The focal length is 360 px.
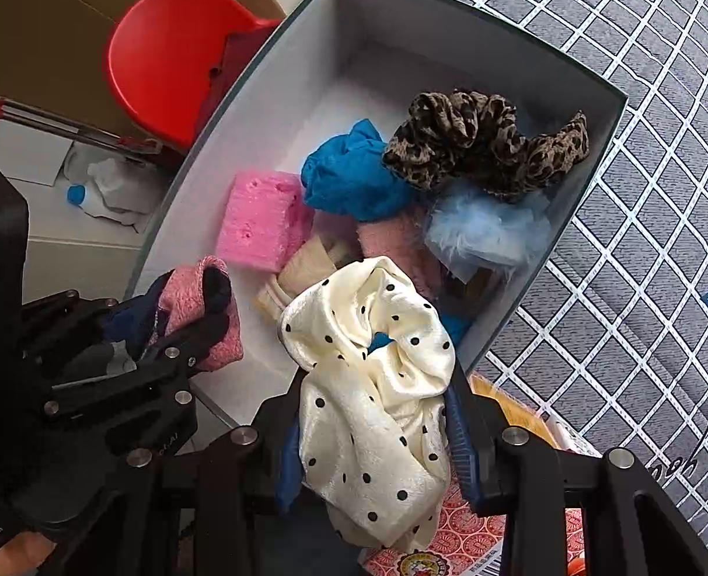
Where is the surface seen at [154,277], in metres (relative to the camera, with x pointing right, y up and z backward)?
(-0.145, 0.006, -0.233)

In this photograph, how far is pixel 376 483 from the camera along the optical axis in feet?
0.272

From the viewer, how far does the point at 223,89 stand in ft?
1.872

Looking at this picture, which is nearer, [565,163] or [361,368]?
[361,368]

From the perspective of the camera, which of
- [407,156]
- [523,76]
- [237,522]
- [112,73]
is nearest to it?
[237,522]

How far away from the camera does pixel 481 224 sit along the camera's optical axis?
177 mm

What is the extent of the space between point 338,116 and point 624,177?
239 mm

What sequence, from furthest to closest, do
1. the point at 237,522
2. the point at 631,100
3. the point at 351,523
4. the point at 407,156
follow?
the point at 631,100
the point at 407,156
the point at 351,523
the point at 237,522

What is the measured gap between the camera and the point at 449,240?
0.592 ft

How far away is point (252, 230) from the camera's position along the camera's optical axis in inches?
9.37

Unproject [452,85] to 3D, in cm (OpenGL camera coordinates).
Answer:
(7.6, 16.0, -24.4)

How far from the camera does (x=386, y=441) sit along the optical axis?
8.6cm

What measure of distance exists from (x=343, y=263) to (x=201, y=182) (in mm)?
114

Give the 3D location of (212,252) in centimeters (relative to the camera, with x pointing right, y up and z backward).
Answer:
(-11.8, 2.9, -28.2)

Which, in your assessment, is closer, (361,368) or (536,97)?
(361,368)

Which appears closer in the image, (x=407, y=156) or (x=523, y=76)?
(x=407, y=156)

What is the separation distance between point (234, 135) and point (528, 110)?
0.201 meters

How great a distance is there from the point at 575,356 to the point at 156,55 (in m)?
0.729

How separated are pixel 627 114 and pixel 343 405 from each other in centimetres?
30.7

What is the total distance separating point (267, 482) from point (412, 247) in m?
0.174

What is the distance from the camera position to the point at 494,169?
6.71 inches

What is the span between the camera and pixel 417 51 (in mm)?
234

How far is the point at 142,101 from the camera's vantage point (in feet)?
1.535
